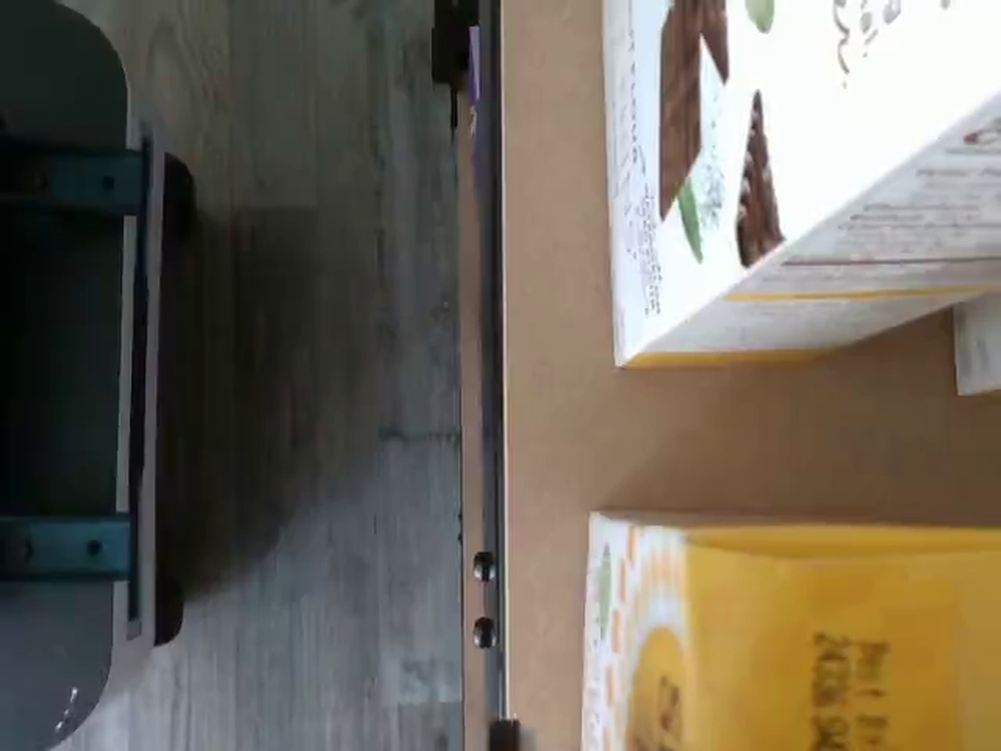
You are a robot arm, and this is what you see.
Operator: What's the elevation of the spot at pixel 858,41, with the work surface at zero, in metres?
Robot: Roughly 0.158 m
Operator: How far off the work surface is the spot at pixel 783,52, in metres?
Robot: Roughly 0.138 m
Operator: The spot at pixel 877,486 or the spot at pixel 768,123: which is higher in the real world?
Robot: The spot at pixel 768,123
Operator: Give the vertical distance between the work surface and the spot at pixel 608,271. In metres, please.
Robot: Roughly 0.000 m
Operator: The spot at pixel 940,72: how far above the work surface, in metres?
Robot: Roughly 0.172 m
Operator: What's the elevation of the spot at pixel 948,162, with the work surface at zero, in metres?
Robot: Roughly 0.162 m
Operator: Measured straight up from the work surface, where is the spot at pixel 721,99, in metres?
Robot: Roughly 0.112 m
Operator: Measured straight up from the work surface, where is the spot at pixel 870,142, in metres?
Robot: Roughly 0.157 m
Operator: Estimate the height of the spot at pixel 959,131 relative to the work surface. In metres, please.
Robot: Roughly 0.170 m
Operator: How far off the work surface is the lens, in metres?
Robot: Roughly 0.251 m
